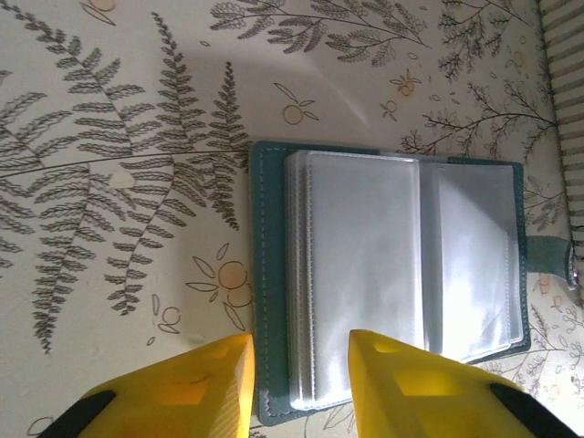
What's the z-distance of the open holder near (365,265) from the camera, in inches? 5.4 inches
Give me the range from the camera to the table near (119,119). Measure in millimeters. 114 millimeters
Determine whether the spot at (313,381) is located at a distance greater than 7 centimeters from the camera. yes
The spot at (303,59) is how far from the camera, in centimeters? 14.5 centimeters
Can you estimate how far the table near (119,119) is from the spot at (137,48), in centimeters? 2.5 centimeters
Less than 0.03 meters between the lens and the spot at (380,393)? no
